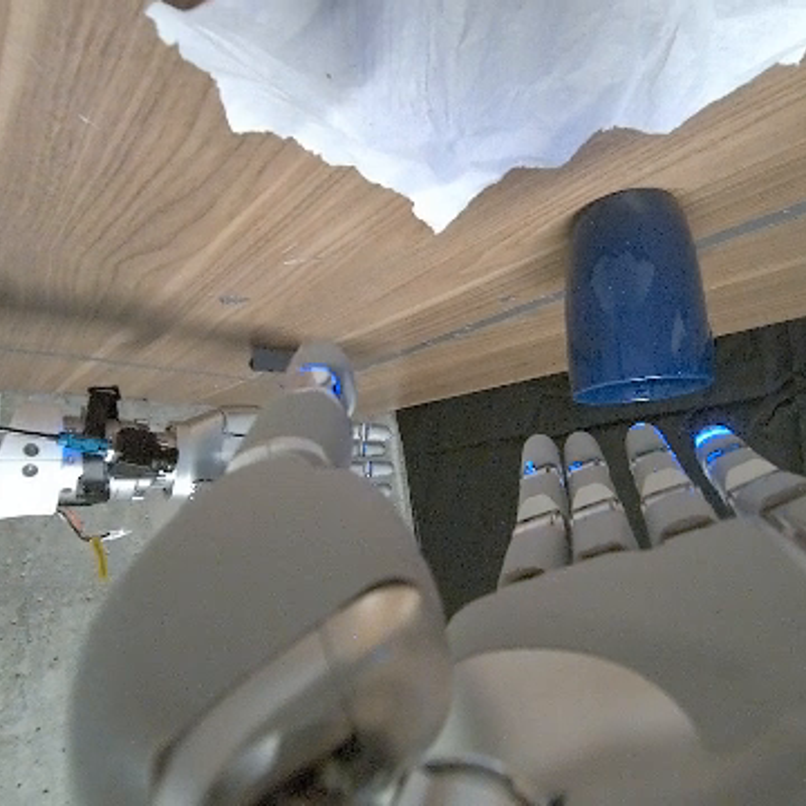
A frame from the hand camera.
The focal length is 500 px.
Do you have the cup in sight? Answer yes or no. yes
